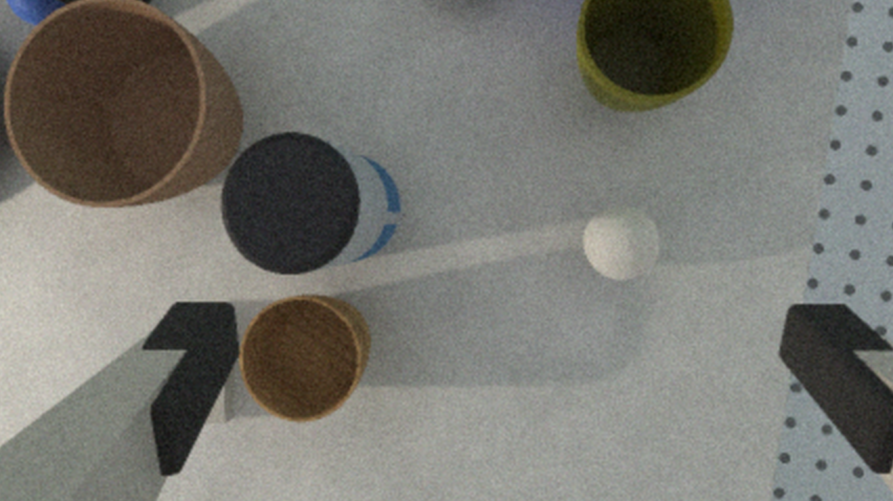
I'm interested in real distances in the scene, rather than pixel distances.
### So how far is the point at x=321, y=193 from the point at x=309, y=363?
about 16 cm

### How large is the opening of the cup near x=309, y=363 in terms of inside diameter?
about 7 cm

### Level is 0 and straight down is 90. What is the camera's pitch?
about 83 deg

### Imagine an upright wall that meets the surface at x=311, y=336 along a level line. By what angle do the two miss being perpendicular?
about 0 deg

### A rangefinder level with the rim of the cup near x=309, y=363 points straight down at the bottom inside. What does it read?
about 5 cm

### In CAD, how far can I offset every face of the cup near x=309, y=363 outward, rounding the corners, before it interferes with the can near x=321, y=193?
about 2 cm

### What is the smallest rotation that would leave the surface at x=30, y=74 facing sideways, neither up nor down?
about 3 deg

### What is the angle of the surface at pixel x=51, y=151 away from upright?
about 6 deg

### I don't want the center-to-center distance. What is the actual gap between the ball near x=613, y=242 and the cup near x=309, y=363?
about 14 cm

